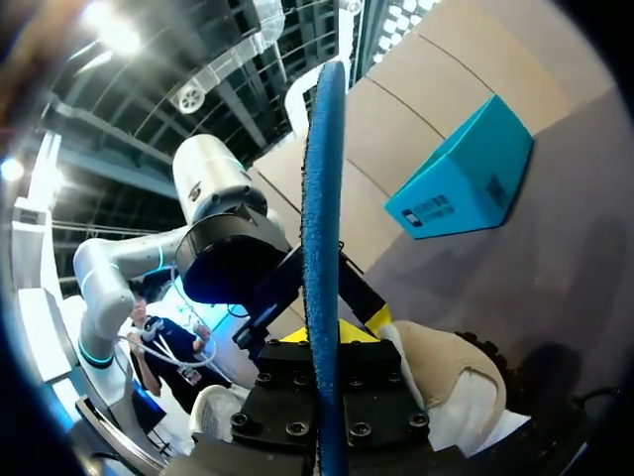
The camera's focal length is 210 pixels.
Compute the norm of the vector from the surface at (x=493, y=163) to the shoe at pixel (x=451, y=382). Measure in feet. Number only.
1.1
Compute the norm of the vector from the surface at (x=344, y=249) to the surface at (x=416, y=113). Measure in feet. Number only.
4.7
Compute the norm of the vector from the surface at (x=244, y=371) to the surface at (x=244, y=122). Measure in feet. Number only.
17.7
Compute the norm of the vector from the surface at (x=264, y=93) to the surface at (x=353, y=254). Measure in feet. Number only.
16.0
